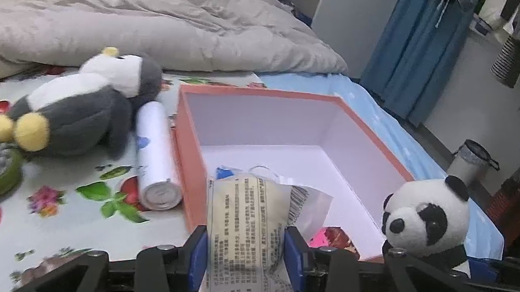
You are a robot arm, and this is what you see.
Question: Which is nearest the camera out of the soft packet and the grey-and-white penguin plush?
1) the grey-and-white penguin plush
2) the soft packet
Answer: 2

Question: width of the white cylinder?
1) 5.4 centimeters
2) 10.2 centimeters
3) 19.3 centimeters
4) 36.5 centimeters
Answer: 1

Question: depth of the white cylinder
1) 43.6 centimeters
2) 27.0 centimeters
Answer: 1

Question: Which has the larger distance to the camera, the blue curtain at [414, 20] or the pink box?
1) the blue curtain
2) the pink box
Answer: 1

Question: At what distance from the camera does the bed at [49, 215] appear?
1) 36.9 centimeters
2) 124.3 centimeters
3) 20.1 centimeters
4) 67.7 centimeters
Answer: 1

